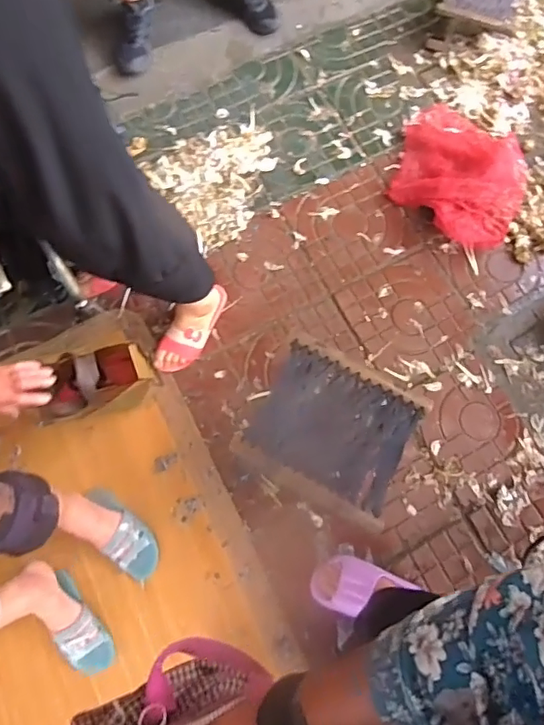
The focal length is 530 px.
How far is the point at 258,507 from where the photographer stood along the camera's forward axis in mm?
1219

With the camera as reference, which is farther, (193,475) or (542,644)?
(193,475)

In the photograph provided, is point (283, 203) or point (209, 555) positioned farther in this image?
point (283, 203)

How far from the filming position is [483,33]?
132.3 centimetres

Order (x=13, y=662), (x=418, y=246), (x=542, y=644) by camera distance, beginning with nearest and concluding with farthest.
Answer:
1. (x=542, y=644)
2. (x=13, y=662)
3. (x=418, y=246)

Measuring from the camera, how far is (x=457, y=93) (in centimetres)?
139.4

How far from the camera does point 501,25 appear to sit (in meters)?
1.30

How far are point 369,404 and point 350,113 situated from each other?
2.860 feet

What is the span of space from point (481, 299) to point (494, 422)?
0.989 feet

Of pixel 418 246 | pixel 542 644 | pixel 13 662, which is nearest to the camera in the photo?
pixel 542 644

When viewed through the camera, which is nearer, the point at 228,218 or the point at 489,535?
the point at 489,535

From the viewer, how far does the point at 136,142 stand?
1.44 meters

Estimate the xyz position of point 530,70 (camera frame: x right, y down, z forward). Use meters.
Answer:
(0.699, -0.791, 1.319)

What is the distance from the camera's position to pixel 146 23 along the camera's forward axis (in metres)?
1.40

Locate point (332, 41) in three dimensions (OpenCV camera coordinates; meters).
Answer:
(0.176, -0.948, 1.474)

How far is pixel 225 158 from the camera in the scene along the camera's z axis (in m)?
1.41

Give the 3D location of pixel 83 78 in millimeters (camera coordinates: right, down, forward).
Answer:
(-244, -370, 676)

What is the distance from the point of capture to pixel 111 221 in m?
0.84

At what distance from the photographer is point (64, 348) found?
1.35 metres

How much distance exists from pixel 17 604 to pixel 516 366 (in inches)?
45.69

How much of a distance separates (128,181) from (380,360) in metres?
0.73

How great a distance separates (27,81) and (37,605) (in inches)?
37.37

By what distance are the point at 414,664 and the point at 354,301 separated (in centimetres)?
103.0
